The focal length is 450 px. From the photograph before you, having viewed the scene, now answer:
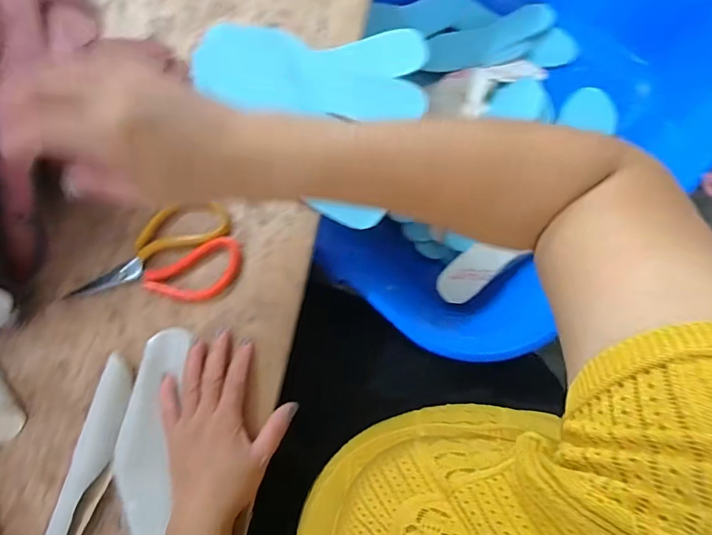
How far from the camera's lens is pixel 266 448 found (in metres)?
0.395

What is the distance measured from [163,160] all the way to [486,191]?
0.190 meters

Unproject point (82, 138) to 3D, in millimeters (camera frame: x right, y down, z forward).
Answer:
(-150, -70, 242)

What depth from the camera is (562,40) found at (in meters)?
0.732

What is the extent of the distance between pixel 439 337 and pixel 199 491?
30.8cm

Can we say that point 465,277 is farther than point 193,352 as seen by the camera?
Yes

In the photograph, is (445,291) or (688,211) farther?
(445,291)

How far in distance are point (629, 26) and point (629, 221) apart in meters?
0.567

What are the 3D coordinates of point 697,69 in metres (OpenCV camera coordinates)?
(0.436, -0.251, 0.636)

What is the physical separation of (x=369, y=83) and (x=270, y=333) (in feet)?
0.872

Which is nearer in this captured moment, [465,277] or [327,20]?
[327,20]

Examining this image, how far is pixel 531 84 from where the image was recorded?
678mm

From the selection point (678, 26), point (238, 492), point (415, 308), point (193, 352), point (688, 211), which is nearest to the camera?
point (688, 211)

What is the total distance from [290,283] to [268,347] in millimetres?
65

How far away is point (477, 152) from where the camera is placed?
28.0cm

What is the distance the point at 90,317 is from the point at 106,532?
0.704 ft

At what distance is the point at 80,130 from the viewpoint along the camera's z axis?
0.239 metres

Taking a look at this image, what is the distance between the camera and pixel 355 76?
467 mm

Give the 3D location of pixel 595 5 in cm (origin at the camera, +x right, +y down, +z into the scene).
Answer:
(33.6, -36.9, 69.9)

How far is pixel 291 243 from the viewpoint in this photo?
1.436 ft

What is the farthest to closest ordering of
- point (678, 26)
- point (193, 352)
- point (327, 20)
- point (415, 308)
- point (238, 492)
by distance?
point (678, 26) → point (415, 308) → point (327, 20) → point (193, 352) → point (238, 492)

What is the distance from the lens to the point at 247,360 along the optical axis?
41.7cm

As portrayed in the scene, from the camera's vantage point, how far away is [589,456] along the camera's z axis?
7.03 inches
